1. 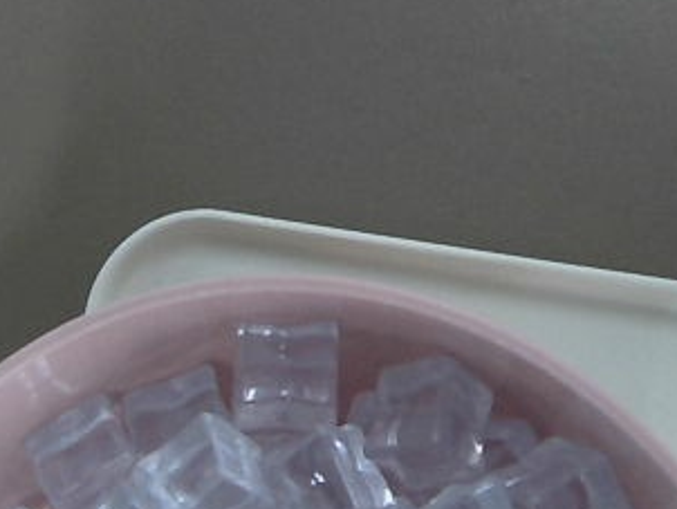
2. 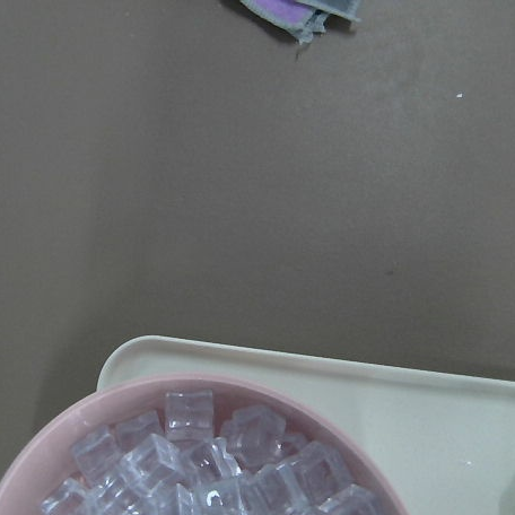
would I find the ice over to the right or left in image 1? left
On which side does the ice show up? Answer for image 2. left
